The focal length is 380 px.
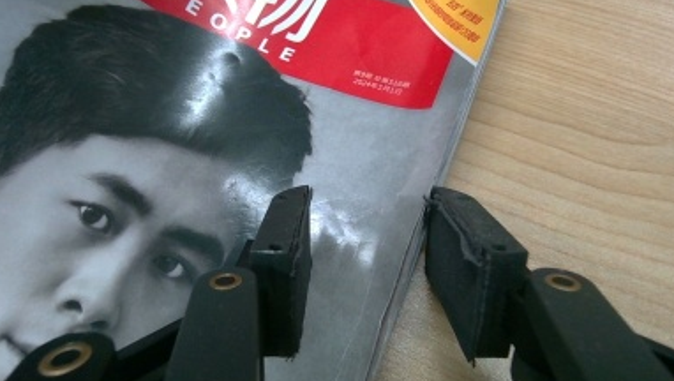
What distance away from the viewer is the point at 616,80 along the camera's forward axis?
0.433ft

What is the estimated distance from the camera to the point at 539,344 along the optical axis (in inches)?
2.46

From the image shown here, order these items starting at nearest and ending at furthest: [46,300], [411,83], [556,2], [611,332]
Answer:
[611,332] < [46,300] < [411,83] < [556,2]

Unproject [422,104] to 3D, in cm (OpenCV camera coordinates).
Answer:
(2.6, -2.6, 11.7)

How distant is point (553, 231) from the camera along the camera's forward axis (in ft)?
0.366

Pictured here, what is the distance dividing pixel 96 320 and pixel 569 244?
5.02 inches

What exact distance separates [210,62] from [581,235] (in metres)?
0.136

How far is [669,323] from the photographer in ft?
0.318

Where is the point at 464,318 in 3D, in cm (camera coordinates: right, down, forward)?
(2.5, 2.5, 7.6)

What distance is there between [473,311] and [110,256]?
0.296 ft

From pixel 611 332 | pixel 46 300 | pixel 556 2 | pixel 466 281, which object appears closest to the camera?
pixel 611 332

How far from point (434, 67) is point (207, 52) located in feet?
0.278

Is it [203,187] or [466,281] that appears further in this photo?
[203,187]

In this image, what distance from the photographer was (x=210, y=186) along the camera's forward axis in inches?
4.30

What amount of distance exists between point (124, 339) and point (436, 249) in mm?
77

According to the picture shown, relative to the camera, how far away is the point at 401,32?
13.9cm

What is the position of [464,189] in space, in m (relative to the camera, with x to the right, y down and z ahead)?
(0.038, 0.000, 0.114)

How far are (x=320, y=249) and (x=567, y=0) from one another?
0.466ft

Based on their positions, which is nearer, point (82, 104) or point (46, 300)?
point (46, 300)

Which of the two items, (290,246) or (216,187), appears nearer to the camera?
(290,246)

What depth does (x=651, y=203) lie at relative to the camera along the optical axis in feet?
0.365

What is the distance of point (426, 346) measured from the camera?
10.2 centimetres

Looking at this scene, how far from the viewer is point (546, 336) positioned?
57 millimetres
